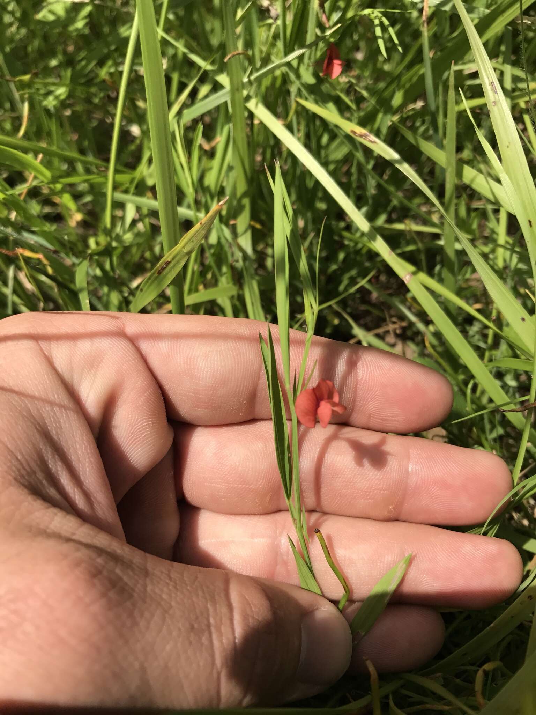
Prompt: please estimate depth for the point at (x=475, y=553)
Response: About 19.2 cm.

Prompt: please estimate depth for the grass blade near (x=390, y=259)
Response: About 18.4 cm.

Prompt: please estimate depth for the point at (x=253, y=454)
Response: About 20.3 cm.

Prompt: please estimate depth for the point at (x=143, y=586)
Response: About 15.0 cm.

Prompt: please estimate depth for the point at (x=49, y=365)
Response: About 17.9 cm.

